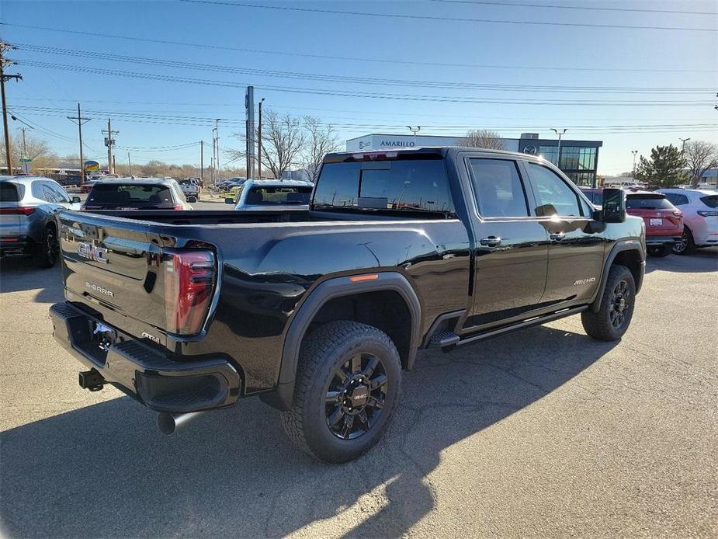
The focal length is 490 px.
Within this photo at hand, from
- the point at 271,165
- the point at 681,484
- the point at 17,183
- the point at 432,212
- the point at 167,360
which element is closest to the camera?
the point at 167,360

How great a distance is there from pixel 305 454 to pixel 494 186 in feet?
8.39

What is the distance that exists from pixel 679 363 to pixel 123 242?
17.0 feet

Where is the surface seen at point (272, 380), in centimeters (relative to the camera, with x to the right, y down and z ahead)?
(-46, 60, 263)

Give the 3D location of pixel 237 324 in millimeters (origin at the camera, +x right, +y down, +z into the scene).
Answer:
(-606, 272, 2443)

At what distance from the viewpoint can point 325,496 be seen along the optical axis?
2.74 meters

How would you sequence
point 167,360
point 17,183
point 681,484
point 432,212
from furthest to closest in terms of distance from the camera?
point 17,183 > point 432,212 > point 681,484 > point 167,360

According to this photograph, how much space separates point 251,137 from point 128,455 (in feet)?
146

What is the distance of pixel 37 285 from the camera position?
8.05 m

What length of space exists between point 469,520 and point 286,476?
3.52ft

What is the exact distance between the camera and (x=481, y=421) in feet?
12.0

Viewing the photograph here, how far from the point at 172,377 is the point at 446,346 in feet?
6.64

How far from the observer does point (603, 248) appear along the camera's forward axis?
5.00 m

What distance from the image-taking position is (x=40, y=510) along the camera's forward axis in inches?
100

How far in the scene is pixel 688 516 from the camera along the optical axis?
2631 mm

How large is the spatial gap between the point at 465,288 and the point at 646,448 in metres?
1.60

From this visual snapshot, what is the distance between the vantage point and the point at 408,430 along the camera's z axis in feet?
11.5

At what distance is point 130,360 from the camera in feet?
8.08

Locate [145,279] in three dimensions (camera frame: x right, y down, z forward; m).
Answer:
(-1.08, 0.05, 2.49)

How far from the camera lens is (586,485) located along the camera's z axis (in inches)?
113

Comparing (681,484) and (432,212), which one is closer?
(681,484)

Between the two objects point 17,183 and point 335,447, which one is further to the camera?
point 17,183
